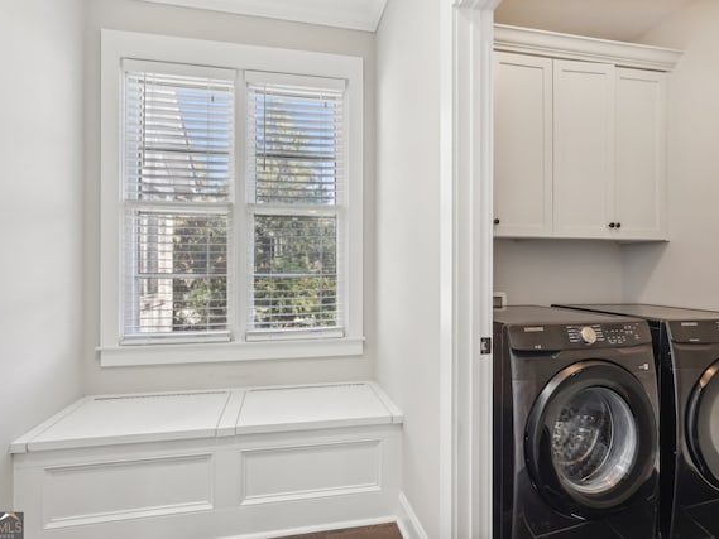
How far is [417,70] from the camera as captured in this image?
165 centimetres

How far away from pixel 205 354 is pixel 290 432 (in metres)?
0.79

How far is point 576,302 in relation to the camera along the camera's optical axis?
2343mm

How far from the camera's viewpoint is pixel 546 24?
7.44ft

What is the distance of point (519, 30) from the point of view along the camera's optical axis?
1884 millimetres

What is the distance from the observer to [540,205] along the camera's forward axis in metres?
1.97

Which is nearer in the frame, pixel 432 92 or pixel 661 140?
pixel 432 92

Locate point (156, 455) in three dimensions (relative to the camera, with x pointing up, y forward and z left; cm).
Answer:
(-85, 162, 94)

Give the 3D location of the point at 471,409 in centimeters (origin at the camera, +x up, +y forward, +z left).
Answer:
(-50, 130, -40)

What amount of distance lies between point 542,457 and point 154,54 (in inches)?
111

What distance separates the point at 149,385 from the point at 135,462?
0.59m

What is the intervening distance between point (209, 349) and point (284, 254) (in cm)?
74

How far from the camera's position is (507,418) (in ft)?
4.45

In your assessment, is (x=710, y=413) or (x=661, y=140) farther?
(x=661, y=140)

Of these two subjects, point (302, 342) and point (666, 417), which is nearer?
point (666, 417)

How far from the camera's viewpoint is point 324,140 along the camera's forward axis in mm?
2356

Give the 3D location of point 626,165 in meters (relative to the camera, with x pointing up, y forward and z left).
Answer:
(0.59, 2.10, -1.51)

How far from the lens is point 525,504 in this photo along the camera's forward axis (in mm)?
1361

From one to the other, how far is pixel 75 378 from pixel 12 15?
1.76m

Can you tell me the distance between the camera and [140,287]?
2115 mm

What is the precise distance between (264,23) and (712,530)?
3448mm
